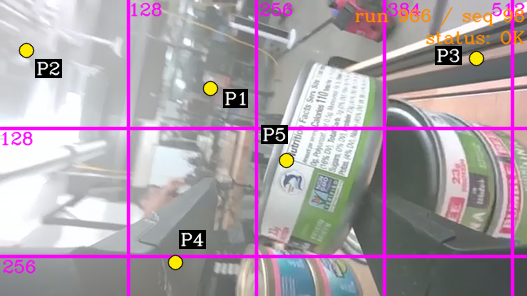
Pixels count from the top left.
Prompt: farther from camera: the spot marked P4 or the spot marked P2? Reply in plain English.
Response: That's the spot marked P2.

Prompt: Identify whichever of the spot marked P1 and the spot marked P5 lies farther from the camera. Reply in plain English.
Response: The spot marked P1, it's more distant.

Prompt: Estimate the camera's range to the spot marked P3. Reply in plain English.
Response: Maybe 31.4 centimeters.

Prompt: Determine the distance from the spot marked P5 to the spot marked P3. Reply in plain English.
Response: Close to 35.2 centimeters.

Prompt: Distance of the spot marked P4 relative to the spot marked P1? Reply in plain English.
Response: Looks like 461.4 centimeters.

